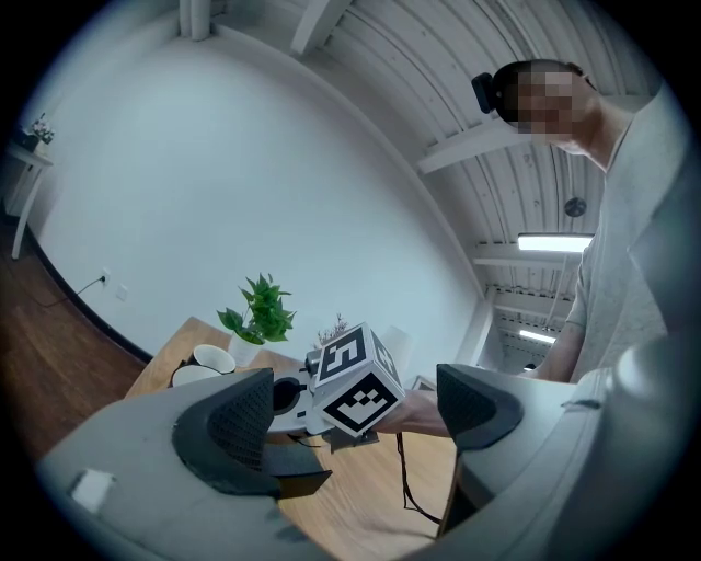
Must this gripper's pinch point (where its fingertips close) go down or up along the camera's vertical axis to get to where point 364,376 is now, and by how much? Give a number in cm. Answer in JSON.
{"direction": "down", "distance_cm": 2.1}

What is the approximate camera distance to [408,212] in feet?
5.098

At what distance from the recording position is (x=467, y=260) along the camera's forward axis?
2036 mm

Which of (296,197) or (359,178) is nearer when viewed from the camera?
(296,197)

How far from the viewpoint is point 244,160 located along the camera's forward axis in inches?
33.66

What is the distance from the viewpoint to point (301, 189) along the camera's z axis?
1072 mm

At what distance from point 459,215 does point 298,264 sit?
6.679 feet

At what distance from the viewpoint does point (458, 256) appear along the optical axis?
2066mm

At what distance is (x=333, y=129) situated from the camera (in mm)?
1099

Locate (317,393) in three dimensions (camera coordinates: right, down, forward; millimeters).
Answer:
(-30, 93, 119)

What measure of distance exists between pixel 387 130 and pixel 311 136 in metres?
0.719

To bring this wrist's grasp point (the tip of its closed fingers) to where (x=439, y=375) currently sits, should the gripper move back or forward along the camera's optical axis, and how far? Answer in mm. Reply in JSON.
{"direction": "back", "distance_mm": 37}

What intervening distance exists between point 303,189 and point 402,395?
50.70 inches

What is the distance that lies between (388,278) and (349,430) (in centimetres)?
144.6

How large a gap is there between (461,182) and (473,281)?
1556mm

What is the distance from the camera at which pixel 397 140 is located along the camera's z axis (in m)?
1.273

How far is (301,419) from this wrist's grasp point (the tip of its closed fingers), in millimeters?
104

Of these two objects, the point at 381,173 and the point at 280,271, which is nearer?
the point at 280,271

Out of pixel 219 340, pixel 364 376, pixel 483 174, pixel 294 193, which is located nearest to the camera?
pixel 364 376

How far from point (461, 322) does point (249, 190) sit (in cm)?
307.9

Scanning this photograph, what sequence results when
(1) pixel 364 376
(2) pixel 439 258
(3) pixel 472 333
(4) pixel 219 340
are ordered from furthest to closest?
(3) pixel 472 333, (2) pixel 439 258, (4) pixel 219 340, (1) pixel 364 376

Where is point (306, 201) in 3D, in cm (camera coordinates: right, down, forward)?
(-33.9, -57.9, 110.0)

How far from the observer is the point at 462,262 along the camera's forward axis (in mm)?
2118

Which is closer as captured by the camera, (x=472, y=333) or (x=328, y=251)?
(x=328, y=251)

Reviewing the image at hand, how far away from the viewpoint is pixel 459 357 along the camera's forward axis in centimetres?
239.5

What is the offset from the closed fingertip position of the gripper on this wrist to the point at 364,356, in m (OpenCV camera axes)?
(0.001, 0.010, 0.020)

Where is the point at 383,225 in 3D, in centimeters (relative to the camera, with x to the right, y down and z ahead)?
(27.7, -50.7, 143.5)
